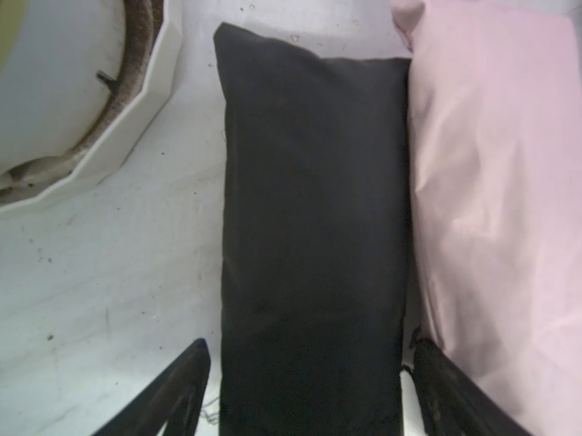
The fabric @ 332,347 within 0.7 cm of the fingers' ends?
no

